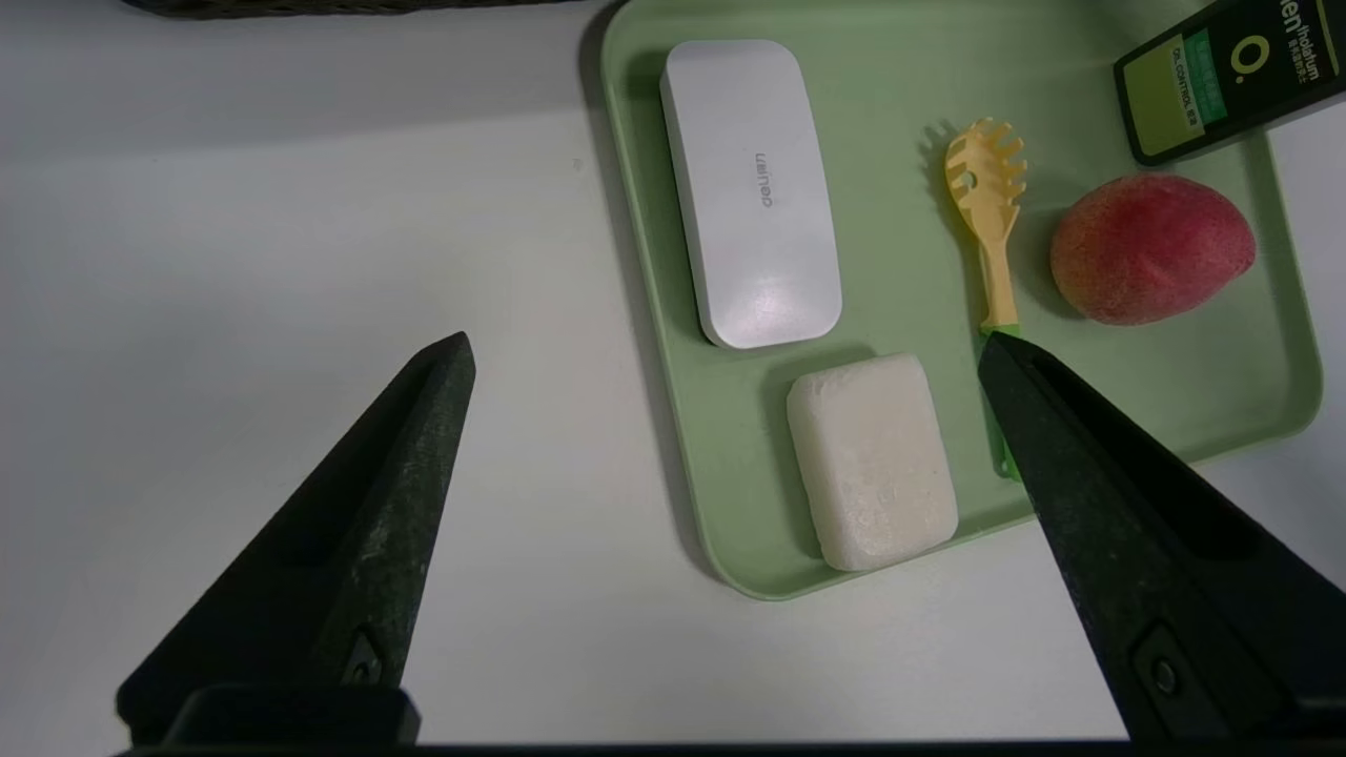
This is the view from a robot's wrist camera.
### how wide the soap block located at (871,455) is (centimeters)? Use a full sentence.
Width-wise, the soap block located at (871,455) comes in at 6.3 cm.

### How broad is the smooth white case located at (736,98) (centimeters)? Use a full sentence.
The width across the smooth white case located at (736,98) works out to 6.3 cm.

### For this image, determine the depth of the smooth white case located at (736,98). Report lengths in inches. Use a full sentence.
The estimated depth of the smooth white case located at (736,98) from the camera is 11.0 in.

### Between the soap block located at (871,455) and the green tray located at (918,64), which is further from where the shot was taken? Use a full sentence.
Of the green tray located at (918,64) and the soap block located at (871,455), the more remote from the camera is the green tray.

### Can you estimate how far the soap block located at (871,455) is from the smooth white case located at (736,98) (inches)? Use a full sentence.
distance from the smooth white case located at (736,98) to the soap block located at (871,455) is roughly 6.3 in

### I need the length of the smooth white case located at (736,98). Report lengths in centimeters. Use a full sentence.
End to end, the smooth white case located at (736,98) spans about 13.0 cm.

